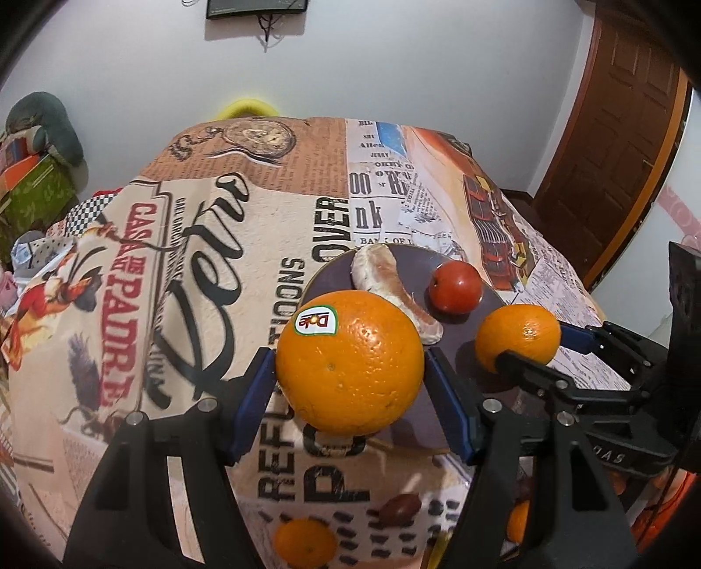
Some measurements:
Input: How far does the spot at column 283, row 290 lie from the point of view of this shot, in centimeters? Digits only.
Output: 22.8
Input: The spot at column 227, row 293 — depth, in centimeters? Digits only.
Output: 21.7
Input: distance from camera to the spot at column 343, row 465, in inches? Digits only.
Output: 5.7
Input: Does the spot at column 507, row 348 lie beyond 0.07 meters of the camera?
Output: yes
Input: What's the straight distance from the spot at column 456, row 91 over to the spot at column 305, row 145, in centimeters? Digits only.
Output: 123.2
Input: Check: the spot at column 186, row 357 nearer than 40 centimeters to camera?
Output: yes
